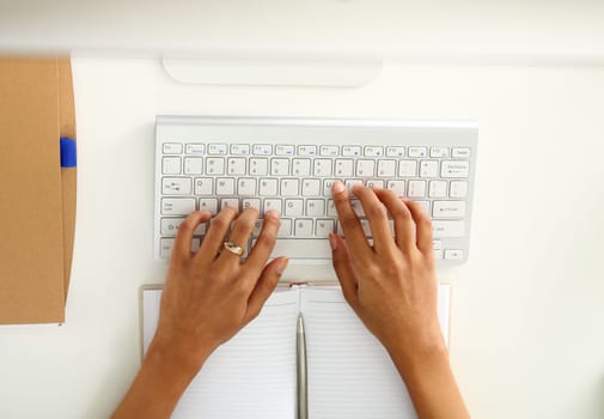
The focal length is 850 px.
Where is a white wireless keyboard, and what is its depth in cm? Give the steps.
Pixel: (311, 174)
Edges: (156, 174), (474, 176)
Size in the image = sqrt((474 - 156)^2 + (176 - 174)^2) = 318 px
Physical size: about 28.1 cm
Depth = focal length * physical size / size in the image = 850 * 28.1 / 318 = 75.1 cm
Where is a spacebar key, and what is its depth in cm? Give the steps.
Pixel: (302, 248)
Edges: (252, 244), (330, 249)
Size in the image = sqrt((330 - 252)^2 + (249 - 244)^2) = 78 px
Physical size: about 7.0 cm
Depth = focal length * physical size / size in the image = 850 * 7.0 / 78 = 76.3 cm
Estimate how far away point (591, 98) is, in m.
0.771
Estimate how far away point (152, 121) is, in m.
0.744
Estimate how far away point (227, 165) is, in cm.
74.2
